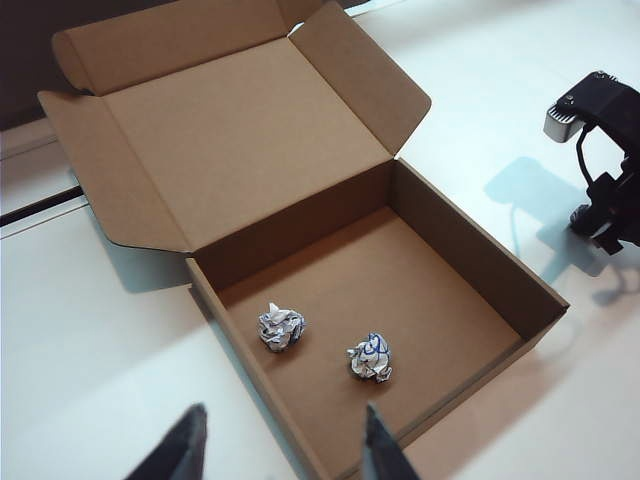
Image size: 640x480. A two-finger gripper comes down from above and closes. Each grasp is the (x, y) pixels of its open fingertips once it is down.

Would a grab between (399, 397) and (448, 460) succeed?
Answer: Yes

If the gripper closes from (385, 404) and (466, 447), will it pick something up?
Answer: Yes

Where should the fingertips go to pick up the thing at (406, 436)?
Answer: [[408, 413], [432, 447]]

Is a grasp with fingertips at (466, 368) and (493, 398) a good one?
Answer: Yes

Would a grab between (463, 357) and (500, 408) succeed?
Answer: Yes

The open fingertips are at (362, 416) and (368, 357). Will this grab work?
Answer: No

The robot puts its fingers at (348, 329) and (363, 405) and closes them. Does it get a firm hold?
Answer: Yes

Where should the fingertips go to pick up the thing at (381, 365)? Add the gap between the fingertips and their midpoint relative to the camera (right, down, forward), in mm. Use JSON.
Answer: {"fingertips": [[336, 367], [401, 360]], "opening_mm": 50, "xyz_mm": [31, 92, 340]}

